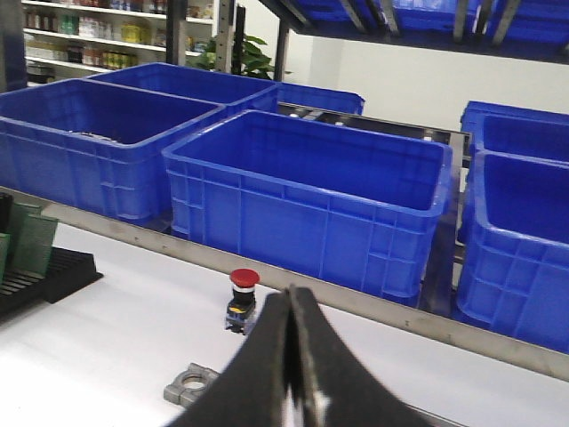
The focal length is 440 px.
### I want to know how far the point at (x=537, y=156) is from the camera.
It's about 40.6 inches away.

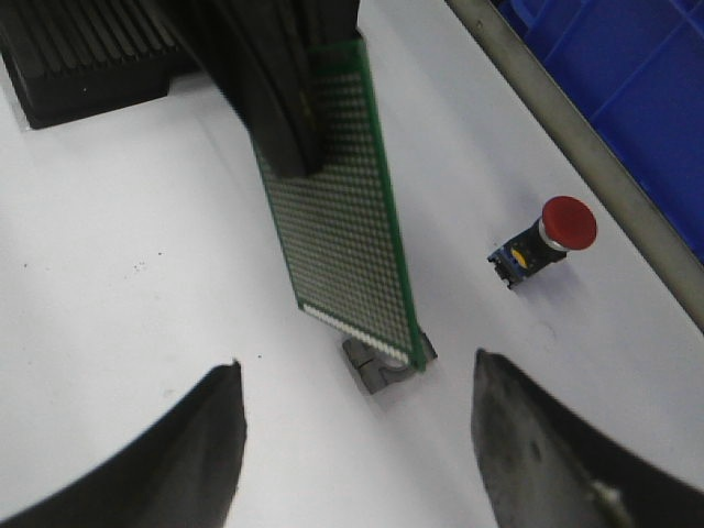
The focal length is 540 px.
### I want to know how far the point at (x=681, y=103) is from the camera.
It's about 15.0 inches away.

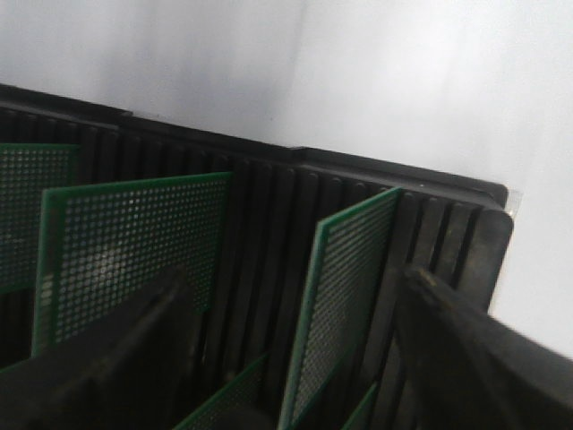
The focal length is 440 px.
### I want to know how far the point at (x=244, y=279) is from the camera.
It's about 7.2 inches away.

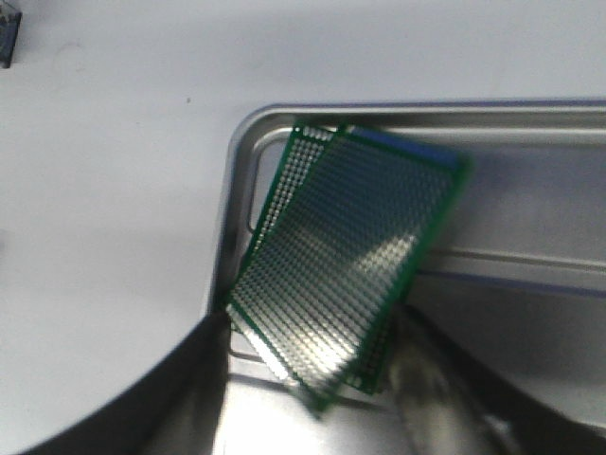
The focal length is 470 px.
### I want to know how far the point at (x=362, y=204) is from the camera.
It's about 6.3 inches away.

